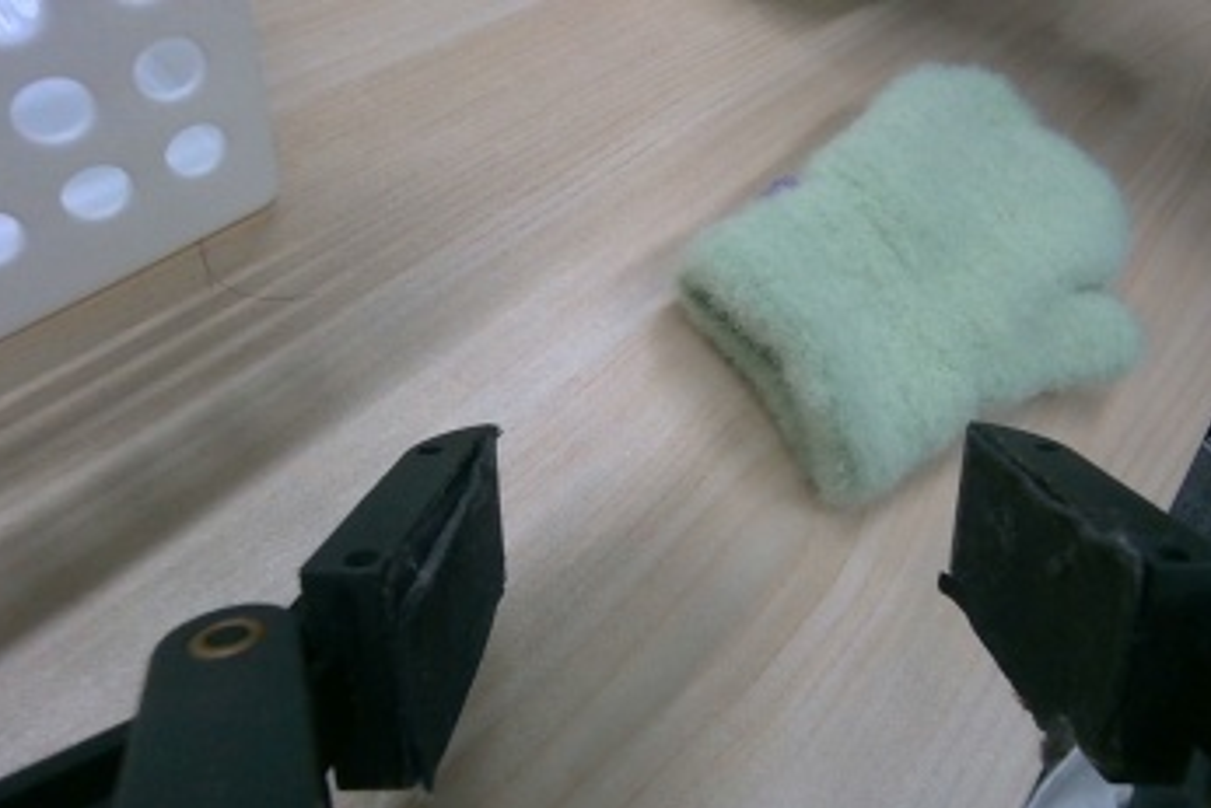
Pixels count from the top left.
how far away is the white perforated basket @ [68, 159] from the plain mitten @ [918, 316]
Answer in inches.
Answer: 5.4 inches
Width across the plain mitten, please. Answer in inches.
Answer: 2.6 inches
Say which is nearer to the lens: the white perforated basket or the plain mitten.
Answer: the white perforated basket
